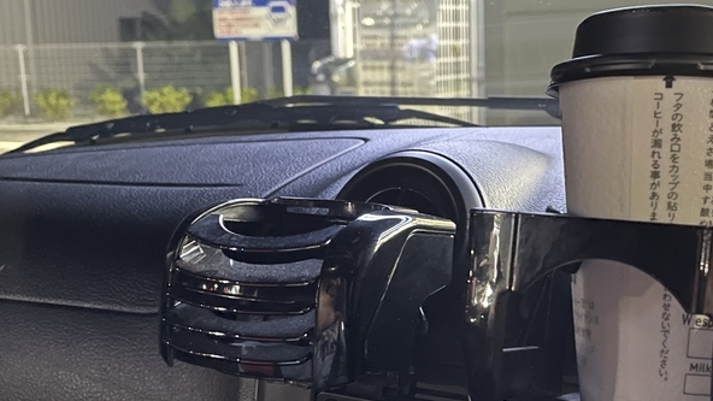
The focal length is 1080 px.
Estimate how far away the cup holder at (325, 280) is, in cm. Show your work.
Endpoints: (168, 258), (443, 288)
True size ≈ 10.8 cm
Size in pixels = √((443 − 168)² + (288 − 258)²) = 277 px
Distance = focal length × true size ÷ size in pixels = 1080 × 10.8 ÷ 277 = 42.1 cm
